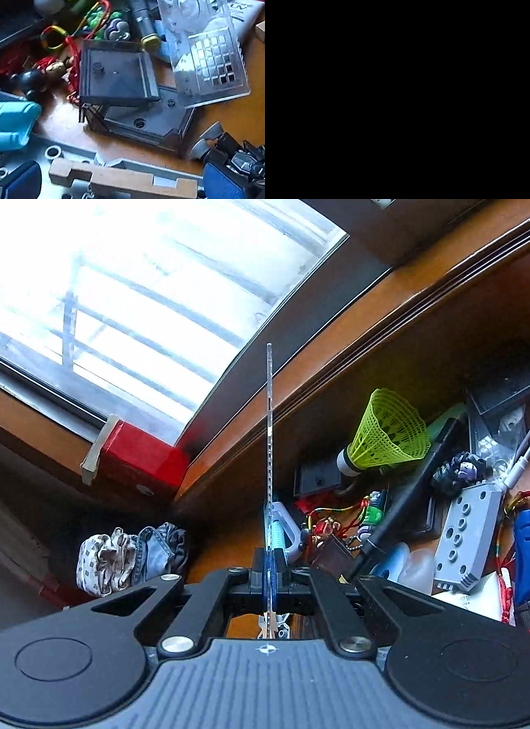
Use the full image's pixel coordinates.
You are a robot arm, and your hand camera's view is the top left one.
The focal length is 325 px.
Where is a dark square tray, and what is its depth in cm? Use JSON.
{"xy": [116, 74], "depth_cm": 21.8}
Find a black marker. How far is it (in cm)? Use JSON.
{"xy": [142, 9], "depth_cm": 24.9}
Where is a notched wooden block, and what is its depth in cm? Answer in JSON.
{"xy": [128, 184], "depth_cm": 15.5}
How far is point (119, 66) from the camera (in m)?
0.226
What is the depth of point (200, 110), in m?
0.204
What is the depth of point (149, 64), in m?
0.227
